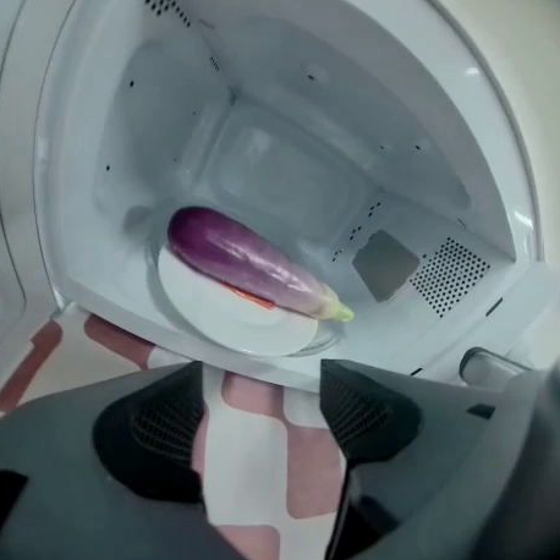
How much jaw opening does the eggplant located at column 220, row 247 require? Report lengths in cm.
4.2 centimetres

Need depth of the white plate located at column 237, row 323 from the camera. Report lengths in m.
0.137 metres

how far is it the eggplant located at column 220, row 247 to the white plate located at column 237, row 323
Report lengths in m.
0.058 metres

